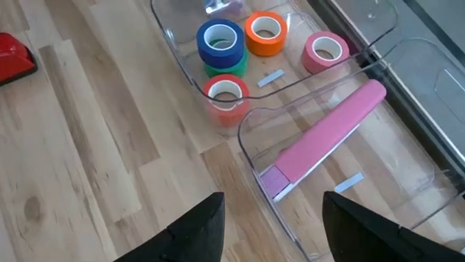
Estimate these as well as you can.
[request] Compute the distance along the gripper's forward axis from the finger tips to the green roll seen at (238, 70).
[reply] 30.0 centimetres.
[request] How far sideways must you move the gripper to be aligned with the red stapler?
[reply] 31.8 centimetres to the left.
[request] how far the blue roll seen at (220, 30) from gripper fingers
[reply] 31.7 centimetres.
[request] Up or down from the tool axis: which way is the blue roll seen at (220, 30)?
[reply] Up.
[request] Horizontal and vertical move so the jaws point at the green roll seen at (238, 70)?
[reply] 2.7 centimetres to the left / 3.0 centimetres up.
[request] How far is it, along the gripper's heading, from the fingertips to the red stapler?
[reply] 26.7 centimetres.
